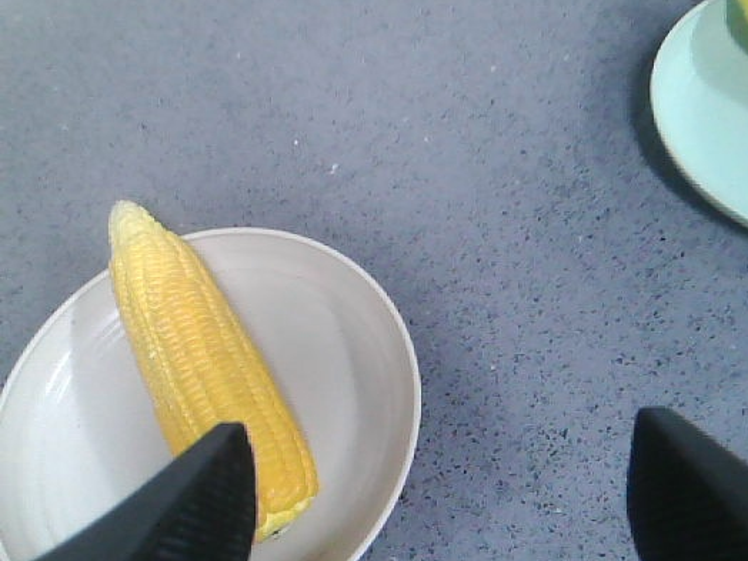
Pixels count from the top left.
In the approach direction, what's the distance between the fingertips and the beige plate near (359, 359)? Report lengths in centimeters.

20.8 cm

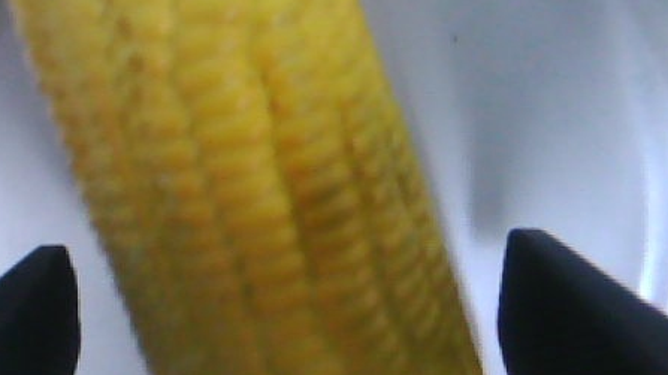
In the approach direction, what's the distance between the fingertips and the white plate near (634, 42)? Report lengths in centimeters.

1.8 cm

